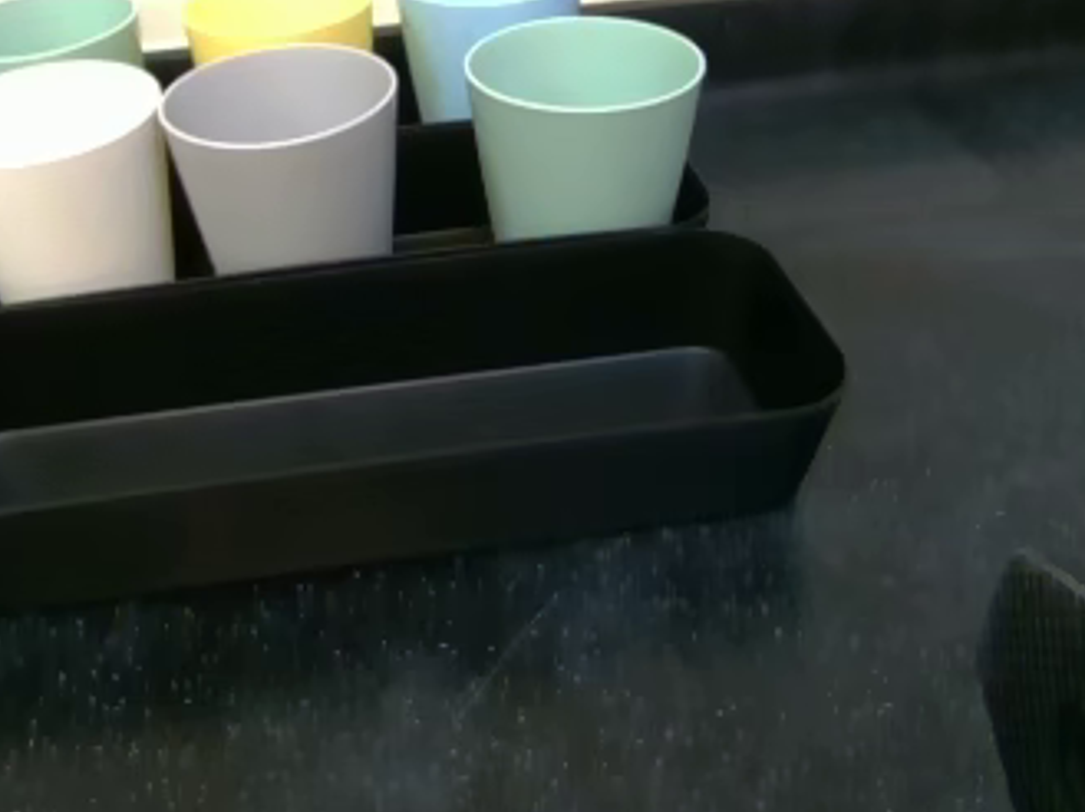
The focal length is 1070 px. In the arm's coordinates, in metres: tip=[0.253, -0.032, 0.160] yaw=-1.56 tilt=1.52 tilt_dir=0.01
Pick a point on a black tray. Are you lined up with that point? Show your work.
Black tray: at (272, 424)
Going straight down, the gripper lands: below the image
Error right in the image ≈ -0.069 m
Error up in the image ≈ 0.198 m
Image right, in the arm's axes = (cos(yaw), sin(yaw)) = (cos(-1.56), sin(-1.56)) = (0.011, -1.000)
Image up, in the arm's axes = (-sin(yaw), cos(yaw)) = (1.000, 0.011)
Move = error right * image right + error up * image up = -0.069 * (0.011, -1.000) + 0.198 * (1.000, 0.011) = (0.197, 0.071) m
Target = tip + move = (0.253, -0.032) + (0.197, 0.071) = (0.450, 0.039) m
Distance to move = sqrt(0.197^2 + 0.071^2) = 0.209 m
Lined up (within 0.02 m)? 0.209 >= 0.02, so no
